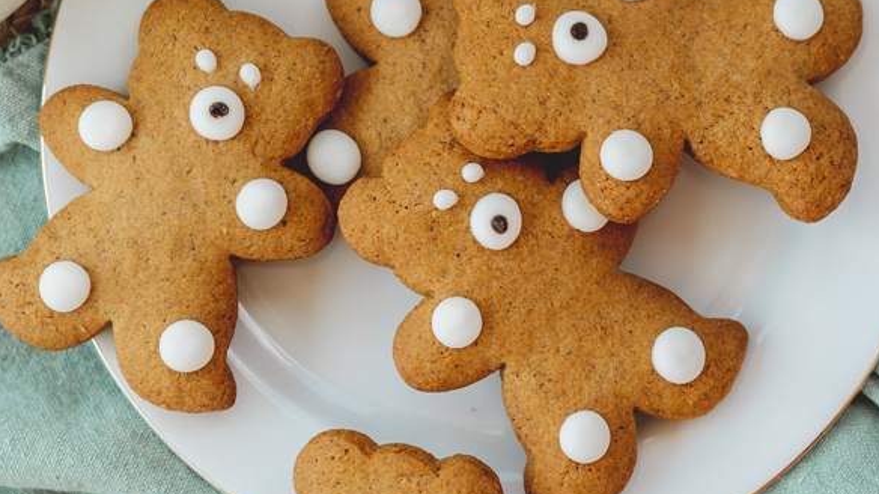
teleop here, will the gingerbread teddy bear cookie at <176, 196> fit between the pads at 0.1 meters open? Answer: yes
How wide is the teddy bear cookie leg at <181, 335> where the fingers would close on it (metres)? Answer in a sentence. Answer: Side to side, the width of the teddy bear cookie leg at <181, 335> is about 0.025 meters.
